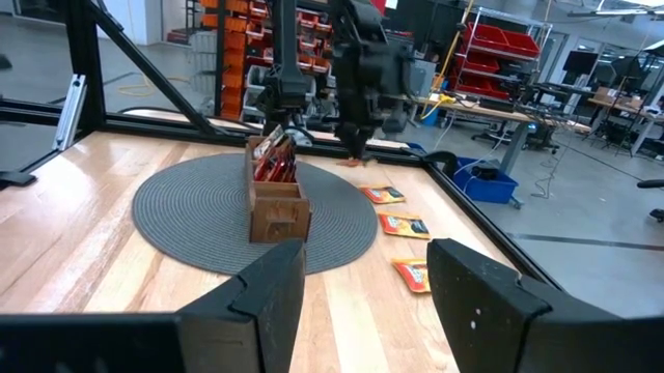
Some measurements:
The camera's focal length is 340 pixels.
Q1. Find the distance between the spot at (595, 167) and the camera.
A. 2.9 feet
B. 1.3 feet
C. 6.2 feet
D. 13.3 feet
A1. D.

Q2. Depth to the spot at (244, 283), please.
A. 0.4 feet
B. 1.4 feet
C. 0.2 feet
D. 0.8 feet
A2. C.

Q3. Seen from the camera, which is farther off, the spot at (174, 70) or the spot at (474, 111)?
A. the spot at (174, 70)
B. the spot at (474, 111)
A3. A.

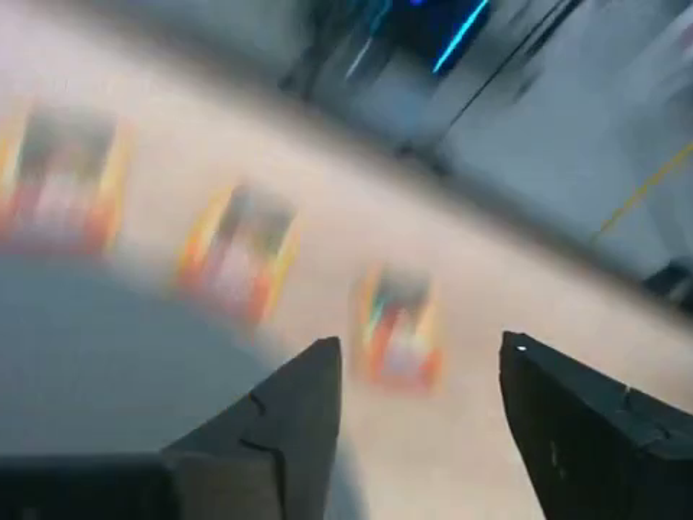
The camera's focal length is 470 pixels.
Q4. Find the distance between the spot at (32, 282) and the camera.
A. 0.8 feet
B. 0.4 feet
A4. A.

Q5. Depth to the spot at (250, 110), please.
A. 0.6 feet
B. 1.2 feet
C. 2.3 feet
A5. B.

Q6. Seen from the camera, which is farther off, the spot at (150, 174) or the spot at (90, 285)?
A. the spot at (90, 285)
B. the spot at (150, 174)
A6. B.

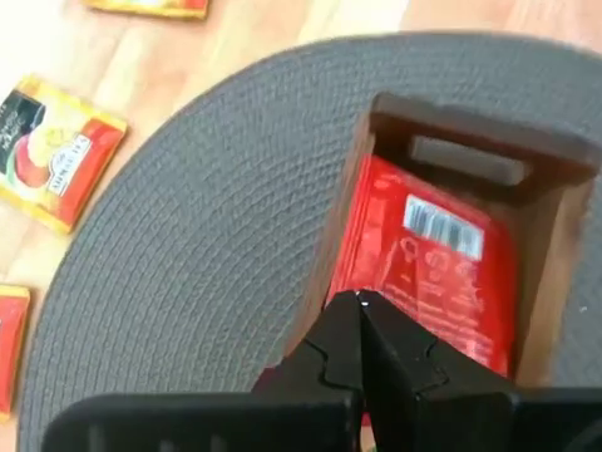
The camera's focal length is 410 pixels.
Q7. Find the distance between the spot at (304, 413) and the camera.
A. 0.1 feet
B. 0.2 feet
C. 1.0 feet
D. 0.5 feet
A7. A.

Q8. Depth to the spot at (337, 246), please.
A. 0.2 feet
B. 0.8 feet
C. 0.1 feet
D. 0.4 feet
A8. D.

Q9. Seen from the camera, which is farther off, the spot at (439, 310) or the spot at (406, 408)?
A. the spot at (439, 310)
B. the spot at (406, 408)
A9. A.

